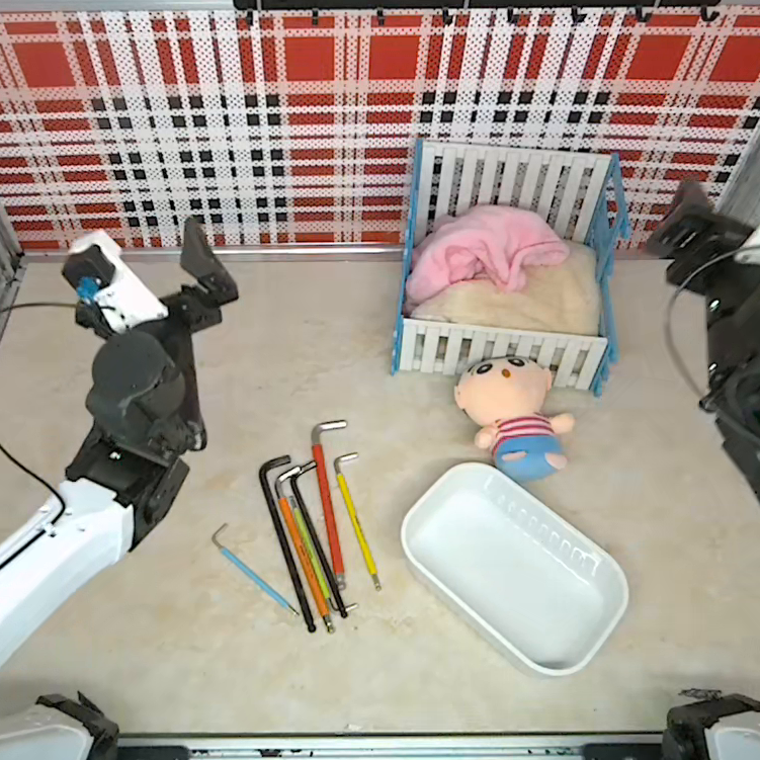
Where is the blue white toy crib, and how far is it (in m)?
(504, 267), 1.013 m
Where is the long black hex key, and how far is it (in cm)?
(263, 473), 97.3 cm
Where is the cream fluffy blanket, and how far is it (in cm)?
(562, 293), 106.3 cm
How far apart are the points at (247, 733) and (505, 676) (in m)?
0.289
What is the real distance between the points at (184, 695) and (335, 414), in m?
0.396
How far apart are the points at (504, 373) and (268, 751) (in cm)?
51.4
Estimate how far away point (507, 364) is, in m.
0.978
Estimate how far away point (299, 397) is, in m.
1.060
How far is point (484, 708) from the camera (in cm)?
79.4
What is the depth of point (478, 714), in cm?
79.3
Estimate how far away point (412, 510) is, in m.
0.878
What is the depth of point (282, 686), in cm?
82.0
